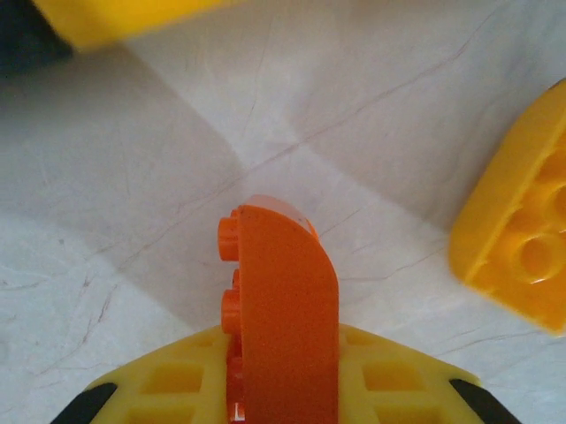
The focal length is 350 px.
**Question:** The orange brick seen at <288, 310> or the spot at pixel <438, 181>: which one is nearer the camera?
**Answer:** The orange brick seen at <288, 310>

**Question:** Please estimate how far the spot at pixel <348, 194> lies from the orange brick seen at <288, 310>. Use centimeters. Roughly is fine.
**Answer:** 5cm

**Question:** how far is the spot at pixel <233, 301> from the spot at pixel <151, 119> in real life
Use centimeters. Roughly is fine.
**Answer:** 6cm

